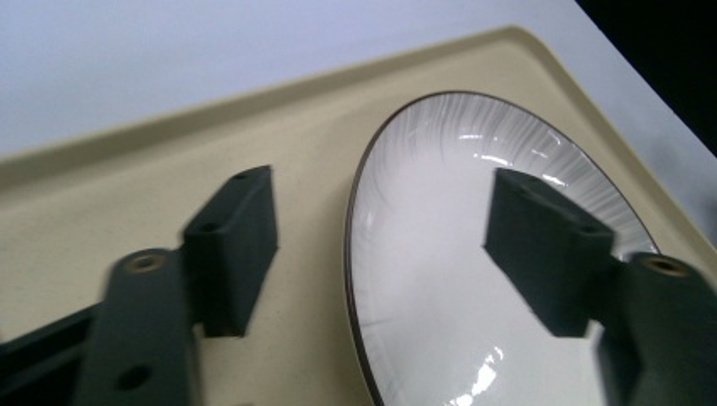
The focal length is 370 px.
**Question:** At what distance from the camera does the spot at (36, 73) appear? Measure in centimetres.
**Answer:** 11.9

**Question:** Estimate the camera's range to the spot at (305, 181). Measure in centimetres.
**Answer:** 14.7

**Question:** Which is nearest the camera out of the spot at (200, 39) and the spot at (672, 235)?
**Answer:** spot at (200, 39)

**Question:** Using depth, how far is the spot at (200, 39) from the spot at (305, 181)? Measure in centimetres.
**Answer:** 7.7

